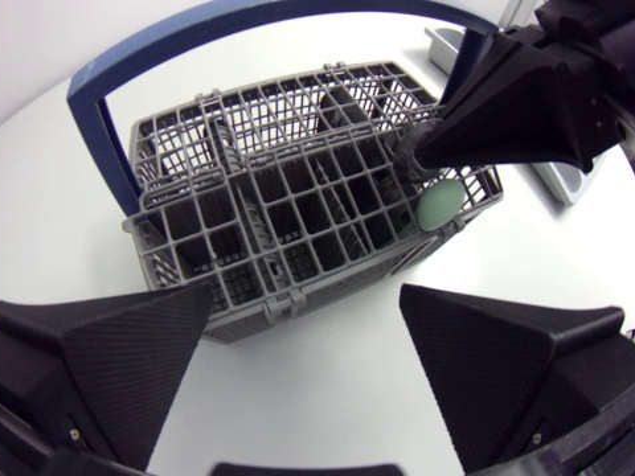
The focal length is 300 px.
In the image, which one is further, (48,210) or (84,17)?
(84,17)

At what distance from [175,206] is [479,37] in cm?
19.2

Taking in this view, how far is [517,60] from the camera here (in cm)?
7.9

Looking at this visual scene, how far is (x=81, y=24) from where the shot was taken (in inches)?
11.56

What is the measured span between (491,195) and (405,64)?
346mm

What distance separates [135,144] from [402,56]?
443mm

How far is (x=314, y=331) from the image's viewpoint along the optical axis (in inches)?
9.67

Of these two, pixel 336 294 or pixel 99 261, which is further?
pixel 99 261

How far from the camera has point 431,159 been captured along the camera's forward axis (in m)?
0.133

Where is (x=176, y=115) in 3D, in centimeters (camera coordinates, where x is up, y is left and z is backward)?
(8.2, 9.5, -17.5)

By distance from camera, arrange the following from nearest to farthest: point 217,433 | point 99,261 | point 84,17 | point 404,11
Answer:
point 404,11 < point 217,433 < point 99,261 < point 84,17

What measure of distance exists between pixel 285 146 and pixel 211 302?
9.5 cm

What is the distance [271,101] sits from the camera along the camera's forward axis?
7.15 inches

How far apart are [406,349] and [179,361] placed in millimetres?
215

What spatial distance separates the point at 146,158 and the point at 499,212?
0.362 meters

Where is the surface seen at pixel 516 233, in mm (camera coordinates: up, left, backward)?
(1, -241, -306)

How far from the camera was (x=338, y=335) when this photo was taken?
0.807ft

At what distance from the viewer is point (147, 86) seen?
0.342m

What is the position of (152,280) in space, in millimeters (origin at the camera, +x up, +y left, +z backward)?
(-22, 79, -129)

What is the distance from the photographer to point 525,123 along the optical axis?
8.9 cm

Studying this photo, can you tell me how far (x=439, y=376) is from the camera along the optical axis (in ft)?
0.259

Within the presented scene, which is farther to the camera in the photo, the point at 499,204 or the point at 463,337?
the point at 499,204

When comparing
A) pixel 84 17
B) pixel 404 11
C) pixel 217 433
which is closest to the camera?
pixel 404 11
